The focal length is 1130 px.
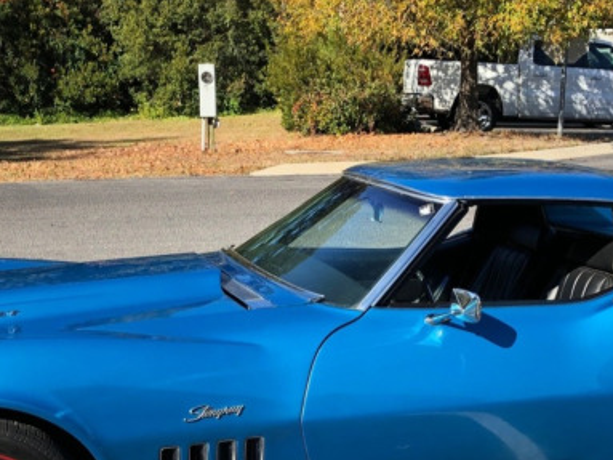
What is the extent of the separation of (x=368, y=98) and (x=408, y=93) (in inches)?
30.5

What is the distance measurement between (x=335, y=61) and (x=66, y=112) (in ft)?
34.8

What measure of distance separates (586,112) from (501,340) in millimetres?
18233

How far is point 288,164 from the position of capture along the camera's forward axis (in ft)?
57.6

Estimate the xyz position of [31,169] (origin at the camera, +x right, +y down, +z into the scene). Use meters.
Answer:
(-4.15, -0.91, 17.11)

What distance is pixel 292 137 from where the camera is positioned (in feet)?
72.6

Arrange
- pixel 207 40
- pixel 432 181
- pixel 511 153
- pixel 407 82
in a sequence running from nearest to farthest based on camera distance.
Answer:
pixel 432 181 < pixel 511 153 < pixel 407 82 < pixel 207 40

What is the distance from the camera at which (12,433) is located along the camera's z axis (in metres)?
3.25

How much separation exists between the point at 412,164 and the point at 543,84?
1721 centimetres

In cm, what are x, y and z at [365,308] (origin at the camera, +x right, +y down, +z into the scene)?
(20, 26, 374)

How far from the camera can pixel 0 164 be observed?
58.8 ft

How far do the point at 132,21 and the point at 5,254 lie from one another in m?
21.5

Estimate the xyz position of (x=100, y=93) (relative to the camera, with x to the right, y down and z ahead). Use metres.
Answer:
(-5.53, -3.63, 30.46)

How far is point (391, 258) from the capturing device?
12.9 feet

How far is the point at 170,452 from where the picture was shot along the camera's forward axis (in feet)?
11.2

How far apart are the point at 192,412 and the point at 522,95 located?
61.8ft

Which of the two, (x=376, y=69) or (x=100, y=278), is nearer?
(x=100, y=278)

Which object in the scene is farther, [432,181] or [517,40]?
[517,40]

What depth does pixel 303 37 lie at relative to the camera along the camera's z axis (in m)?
22.3

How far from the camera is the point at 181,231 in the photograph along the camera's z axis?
1110 centimetres

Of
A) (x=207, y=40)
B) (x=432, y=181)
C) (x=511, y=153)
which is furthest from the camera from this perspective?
(x=207, y=40)

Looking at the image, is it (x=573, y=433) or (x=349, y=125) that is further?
(x=349, y=125)

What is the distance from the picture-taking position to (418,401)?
3.63 meters
